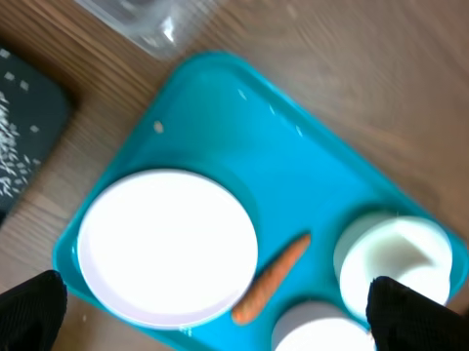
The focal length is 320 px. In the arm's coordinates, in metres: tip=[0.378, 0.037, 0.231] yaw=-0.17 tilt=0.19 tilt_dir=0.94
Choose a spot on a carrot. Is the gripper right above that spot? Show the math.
Carrot: at (248, 308)
Spot straight below the gripper: (197, 144)
Error right in the image ≈ 0.054 m
Error up in the image ≈ -0.180 m
Image right, in the arm's axes = (cos(yaw), sin(yaw)) = (cos(-0.17), sin(-0.17)) = (0.986, -0.169)
Image up, in the arm's axes = (-sin(yaw), cos(yaw)) = (0.169, 0.986)
Move = error right * image right + error up * image up = 0.054 * (0.986, -0.169) + (-0.180) * (0.169, 0.986) = (0.023, -0.187) m
Goal = tip + move = (0.378, 0.037) + (0.023, -0.187) = (0.401, -0.150) m
Length of the move = sqrt(0.023^2 + (-0.187)^2) = 0.188 m
Lined up (within 0.02 m)? 0.188 >= 0.02, so no
